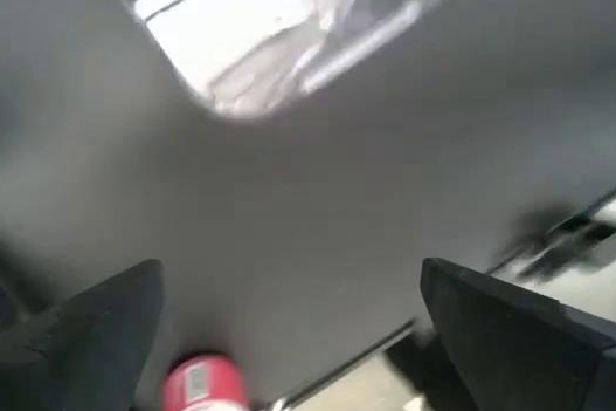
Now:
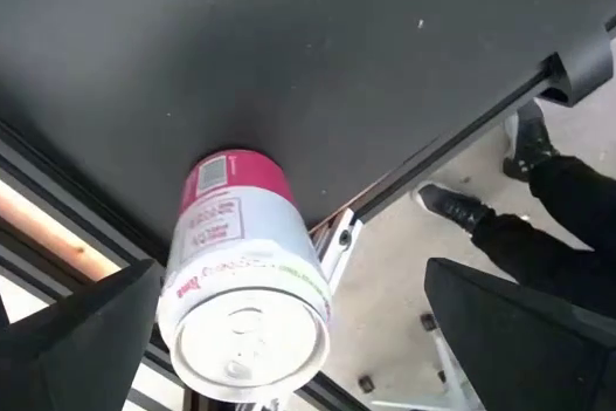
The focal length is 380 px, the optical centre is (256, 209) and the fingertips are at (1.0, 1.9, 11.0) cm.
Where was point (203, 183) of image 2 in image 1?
[191, 391]
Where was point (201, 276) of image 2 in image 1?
out of view
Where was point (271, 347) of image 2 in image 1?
out of view
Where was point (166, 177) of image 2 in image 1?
[151, 365]
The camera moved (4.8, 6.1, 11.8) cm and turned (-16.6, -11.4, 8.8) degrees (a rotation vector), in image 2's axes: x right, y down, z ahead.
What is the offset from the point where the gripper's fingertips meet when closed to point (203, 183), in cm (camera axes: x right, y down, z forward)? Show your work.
In image 1: (191, 391)
Lens distortion: small
Without the rotation = (191, 391) rotated by (16.6, 11.4, -8.8) degrees = (288, 270)
Parallax in y = 270 − 183 = 87 px
Pixels from centre = 270 − 209 = 61 px
Depth = (focal length × move down − pixels from centre × move ahead) ÷ parallax = (380 × 6.1 − 61 × 11.8) ÷ 87 = (2318 − 719.8) ÷ 87 = 1598.2 ÷ 87 = 18.4 cm
Right of the camera = (x − centre x) × depth ÷ focal length = (203 − 256) × 18.4 ÷ 380 = -2.6 cm
Down from the camera = (y − centre y) × depth ÷ focal length = (183 − 209) × 18.4 ÷ 380 = -1.3 cm
Offset = (right, down, depth) − fingertips = (-2.6, -1.3, 18.4) − (1.0, 1.9, 11.0) = (-3.6, -3.2, 7.4) cm
Would the fingertips close on that exact spot? no
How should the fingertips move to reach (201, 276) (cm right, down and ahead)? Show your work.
In image 1: out of view, so can't triangulate
Depth by eye ≈ 13.6 cm
Right of the camera = (x − centre x) × depth ÷ focal length = (201 − 256) × 13.6 ÷ 380 = -2.0 cm
Down from the camera = (y − centre y) × depth ÷ focal length = (276 − 209) × 13.6 ÷ 380 = 2.4 cm
Offset = (right, down, depth) − fingertips = (-2.0, 2.4, 13.6) − (1.0, 1.9, 11.0) = (-3.0, 0.5, 2.6) cm
Would the fingertips close on that exact spot? no
